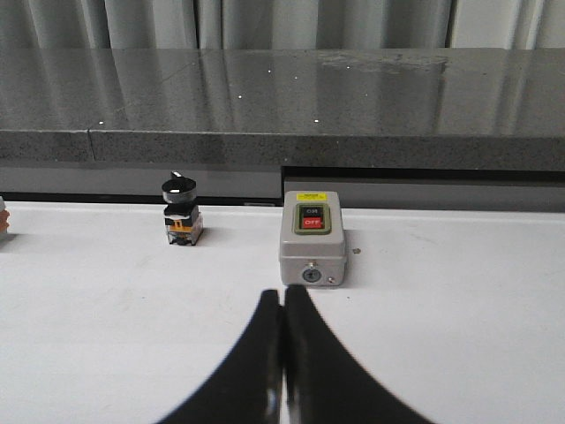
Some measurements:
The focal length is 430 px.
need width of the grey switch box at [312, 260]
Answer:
Close to 5.7 cm.
